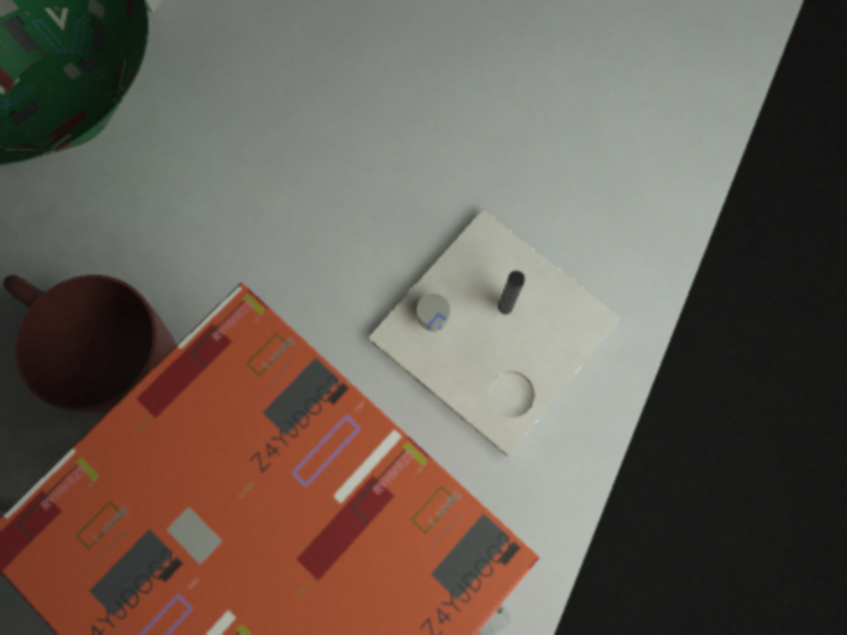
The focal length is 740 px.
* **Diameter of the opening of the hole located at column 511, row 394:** 2.8 cm
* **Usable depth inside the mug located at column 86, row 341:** 5.8 cm
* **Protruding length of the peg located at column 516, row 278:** 5.6 cm
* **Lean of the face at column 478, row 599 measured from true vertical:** 90 deg
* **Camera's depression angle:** 75 deg
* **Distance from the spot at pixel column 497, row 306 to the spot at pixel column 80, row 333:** 24.8 cm
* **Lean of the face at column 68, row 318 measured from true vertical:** 7 deg
